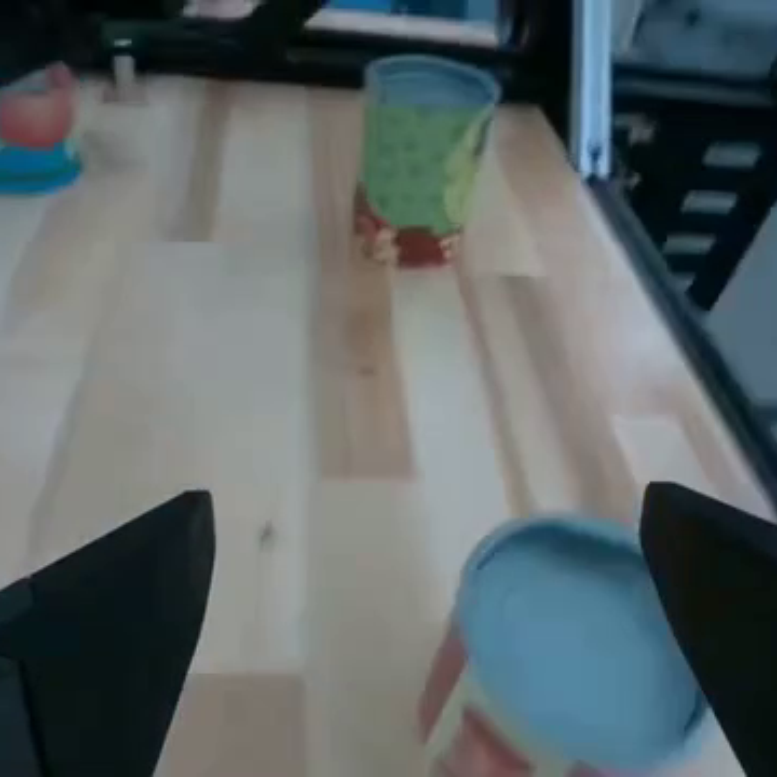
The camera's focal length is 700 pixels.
For the green-labelled can located at (426, 160), the width is 2 in.
In real life, the green-labelled can located at (426, 160) is about 4 in long.
The range from the camera to the blue tomato can located at (14, 139) is 14 in.
